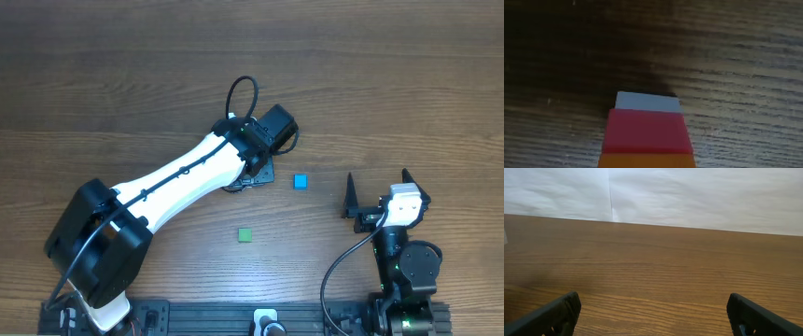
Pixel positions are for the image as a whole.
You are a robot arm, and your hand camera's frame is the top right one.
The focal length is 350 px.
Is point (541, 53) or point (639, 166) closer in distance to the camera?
point (639, 166)

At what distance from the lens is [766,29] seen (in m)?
0.14

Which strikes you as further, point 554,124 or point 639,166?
point 554,124

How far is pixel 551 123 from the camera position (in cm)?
14.9

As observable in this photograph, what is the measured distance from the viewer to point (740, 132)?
0.507 ft

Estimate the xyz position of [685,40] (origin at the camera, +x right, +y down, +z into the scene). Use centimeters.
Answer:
(1.3, -1.8, 14.2)

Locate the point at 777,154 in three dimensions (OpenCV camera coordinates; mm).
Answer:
(56, 32, 159)

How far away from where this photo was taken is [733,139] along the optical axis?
0.510 ft

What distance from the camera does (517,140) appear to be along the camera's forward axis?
0.15 metres

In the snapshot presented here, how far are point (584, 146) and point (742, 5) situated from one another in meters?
0.09

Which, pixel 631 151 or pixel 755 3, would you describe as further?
pixel 755 3

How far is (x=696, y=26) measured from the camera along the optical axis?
0.14 metres

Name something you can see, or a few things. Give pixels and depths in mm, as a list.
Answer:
- red cube [649, 133]: 107 mm

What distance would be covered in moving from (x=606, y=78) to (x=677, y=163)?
63 millimetres

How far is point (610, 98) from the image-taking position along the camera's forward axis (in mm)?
147

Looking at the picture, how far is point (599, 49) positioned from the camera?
0.463ft

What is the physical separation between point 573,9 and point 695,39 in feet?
0.16

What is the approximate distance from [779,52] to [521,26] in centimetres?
10.6
